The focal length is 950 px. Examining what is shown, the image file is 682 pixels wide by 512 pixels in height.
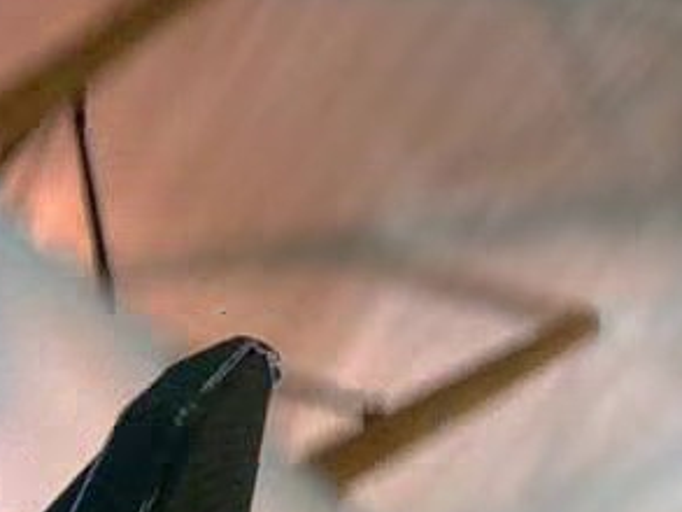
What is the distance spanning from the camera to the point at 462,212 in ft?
2.135

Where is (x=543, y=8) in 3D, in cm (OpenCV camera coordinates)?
(13.0, -15.9, 60.0)

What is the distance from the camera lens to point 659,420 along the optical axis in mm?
634

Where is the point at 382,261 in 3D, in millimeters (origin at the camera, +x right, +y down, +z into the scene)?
(31, 4, 679)

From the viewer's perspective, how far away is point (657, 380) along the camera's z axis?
629 mm

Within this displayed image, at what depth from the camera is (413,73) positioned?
0.641 m

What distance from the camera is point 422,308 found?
67.7 centimetres

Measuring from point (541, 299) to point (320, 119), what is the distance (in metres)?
0.199

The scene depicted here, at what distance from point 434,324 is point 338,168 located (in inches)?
5.08

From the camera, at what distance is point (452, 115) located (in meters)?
0.637

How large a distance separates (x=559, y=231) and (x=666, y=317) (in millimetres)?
94

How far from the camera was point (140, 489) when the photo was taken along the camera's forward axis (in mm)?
80

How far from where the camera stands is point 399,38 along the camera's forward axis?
2.101 ft

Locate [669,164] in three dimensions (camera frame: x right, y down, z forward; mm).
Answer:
(212, -60, 594)

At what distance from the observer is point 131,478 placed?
0.082m
